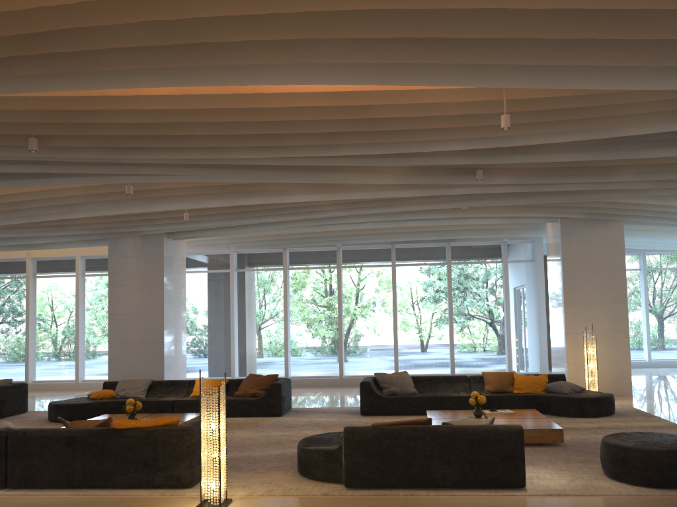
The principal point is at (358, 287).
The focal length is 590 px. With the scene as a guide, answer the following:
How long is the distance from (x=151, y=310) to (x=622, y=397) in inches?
385

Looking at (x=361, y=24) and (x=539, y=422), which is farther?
(x=539, y=422)

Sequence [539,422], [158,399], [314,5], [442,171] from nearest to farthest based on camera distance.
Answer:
[314,5]
[539,422]
[442,171]
[158,399]

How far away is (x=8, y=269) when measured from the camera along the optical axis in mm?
15747

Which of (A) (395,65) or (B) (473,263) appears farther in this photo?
(B) (473,263)

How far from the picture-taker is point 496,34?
436cm

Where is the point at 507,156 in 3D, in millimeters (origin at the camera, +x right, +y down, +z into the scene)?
(1843, -1629, 7271)

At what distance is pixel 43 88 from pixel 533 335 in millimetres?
12199

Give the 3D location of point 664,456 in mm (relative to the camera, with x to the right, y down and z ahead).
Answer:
(2728, 1511, 5227)

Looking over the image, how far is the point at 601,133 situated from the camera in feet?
20.8

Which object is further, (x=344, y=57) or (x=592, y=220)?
(x=592, y=220)

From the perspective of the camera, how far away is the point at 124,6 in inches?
165

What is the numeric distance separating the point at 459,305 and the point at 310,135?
8894 mm

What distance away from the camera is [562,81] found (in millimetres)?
4950

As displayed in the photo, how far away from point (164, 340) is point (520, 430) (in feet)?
30.0

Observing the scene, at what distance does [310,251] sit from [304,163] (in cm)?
797

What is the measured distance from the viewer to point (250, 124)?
6.43m

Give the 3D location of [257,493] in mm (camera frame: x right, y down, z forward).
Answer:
(-936, 1908, 5418)

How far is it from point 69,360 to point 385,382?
9.63m

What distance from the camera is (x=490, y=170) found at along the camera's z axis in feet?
26.8

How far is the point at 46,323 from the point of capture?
1556cm

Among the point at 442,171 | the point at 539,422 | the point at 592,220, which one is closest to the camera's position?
the point at 539,422

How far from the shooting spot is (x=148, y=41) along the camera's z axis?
4.36m
